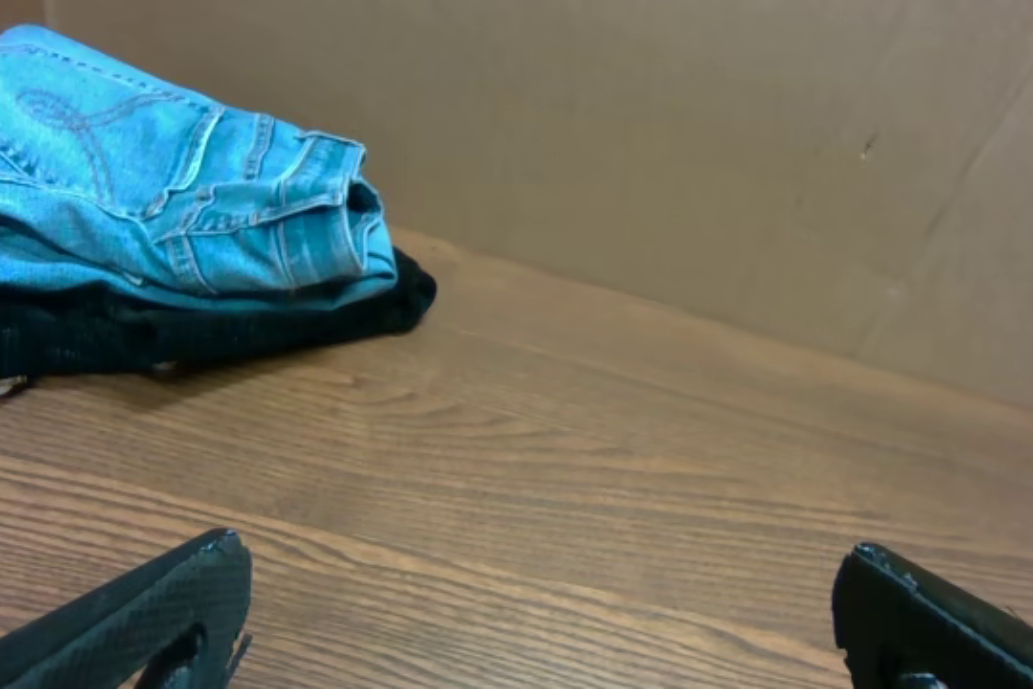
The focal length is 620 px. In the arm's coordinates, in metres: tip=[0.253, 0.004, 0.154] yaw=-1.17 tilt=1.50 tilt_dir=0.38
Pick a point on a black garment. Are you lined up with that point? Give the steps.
Black garment: at (12, 333)
Going straight down, the gripper lands: below the picture
Error right in the picture ≈ -0.223 m
Error up in the picture ≈ 0.190 m
Picture right, in the arm's axes = (cos(yaw), sin(yaw)) = (cos(-1.17), sin(-1.17)) = (0.390, -0.921)
Picture up, in the arm's axes = (-sin(yaw), cos(yaw)) = (0.921, 0.390)
Move = error right · picture right + error up · picture up = -0.223 · (0.390, -0.921) + 0.190 · (0.921, 0.390) = (0.088, 0.279) m
Goal = tip + move = (0.253, 0.004) + (0.088, 0.279) = (0.341, 0.283) m
Distance to move = √(0.088² + 0.279²) = 0.293 m
Lined up (within 0.02 m)? 0.293 ≥ 0.02, so no
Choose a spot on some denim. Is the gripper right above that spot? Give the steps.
Denim: at (121, 184)
Going straight down, the gripper lands: below the picture
Error right in the picture ≈ -0.241 m
Error up in the picture ≈ 0.311 m
Picture right, in the arm's axes = (cos(yaw), sin(yaw)) = (cos(-1.17), sin(-1.17)) = (0.390, -0.921)
Picture up, in the arm's axes = (-sin(yaw), cos(yaw)) = (0.921, 0.390)
Move = error right · picture right + error up · picture up = -0.241 · (0.390, -0.921) + 0.311 · (0.921, 0.390) = (0.192, 0.343) m
Goal = tip + move = (0.253, 0.004) + (0.192, 0.343) = (0.445, 0.347) m
Distance to move = √(0.192² + 0.343²) = 0.393 m
Lined up (within 0.02 m)? 0.393 ≥ 0.02, so no
